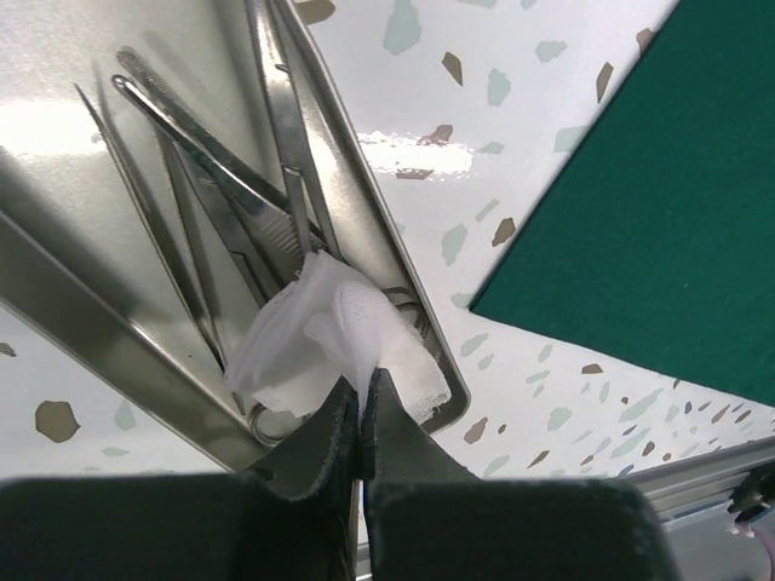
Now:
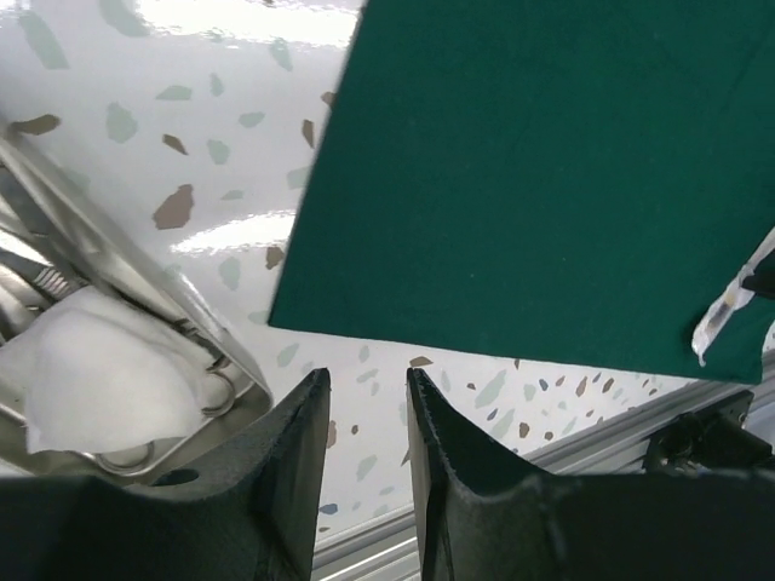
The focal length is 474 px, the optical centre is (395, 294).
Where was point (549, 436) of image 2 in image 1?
[666, 457]
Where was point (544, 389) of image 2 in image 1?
[686, 412]
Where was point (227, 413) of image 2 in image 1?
hidden
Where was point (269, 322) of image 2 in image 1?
[471, 307]
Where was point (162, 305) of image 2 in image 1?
[376, 268]
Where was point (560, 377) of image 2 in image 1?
[706, 402]
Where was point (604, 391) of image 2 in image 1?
[737, 422]
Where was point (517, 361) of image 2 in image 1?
[677, 381]
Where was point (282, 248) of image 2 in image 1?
[516, 223]
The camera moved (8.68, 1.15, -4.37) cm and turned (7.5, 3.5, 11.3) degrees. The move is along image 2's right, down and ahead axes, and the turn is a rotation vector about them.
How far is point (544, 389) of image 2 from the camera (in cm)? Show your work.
In image 1: (686, 412)
Lens distortion: small
Without the rotation = (686, 412) rotated by (-7.5, -3.5, -11.3) degrees = (680, 417)
Parallax in x = 680 - 544 = 136 px
Pixels from centre = 680 - 395 = 285 px
Depth = (focal length * move right - pixels from centre * move ahead) / parallax = (474 * 8.68 - 285 * (-4.37)) / 136 = (4114.32 - (-1245.45)) / 136 = 5359.77 / 136 = 39.4 cm
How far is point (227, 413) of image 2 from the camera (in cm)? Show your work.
In image 1: hidden, so can't triangulate
Depth ~ 24.8 cm
